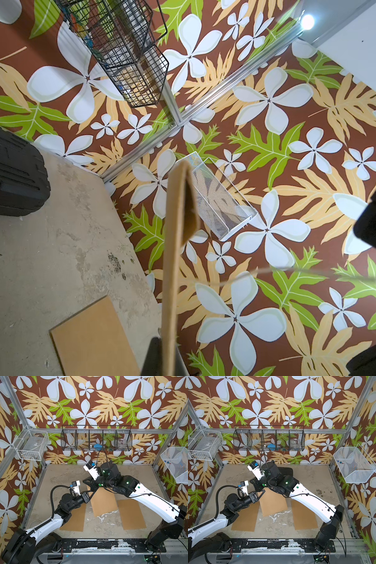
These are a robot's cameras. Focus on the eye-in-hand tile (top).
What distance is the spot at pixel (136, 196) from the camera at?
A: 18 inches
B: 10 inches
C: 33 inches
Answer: C
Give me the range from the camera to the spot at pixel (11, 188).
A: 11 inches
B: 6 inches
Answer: A
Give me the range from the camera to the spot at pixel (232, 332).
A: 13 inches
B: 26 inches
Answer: B
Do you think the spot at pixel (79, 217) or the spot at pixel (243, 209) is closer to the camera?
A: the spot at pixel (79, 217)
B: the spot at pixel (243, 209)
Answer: A
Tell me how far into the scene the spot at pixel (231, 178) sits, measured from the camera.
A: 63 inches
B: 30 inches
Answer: B
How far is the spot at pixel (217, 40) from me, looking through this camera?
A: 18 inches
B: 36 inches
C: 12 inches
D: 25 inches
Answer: D
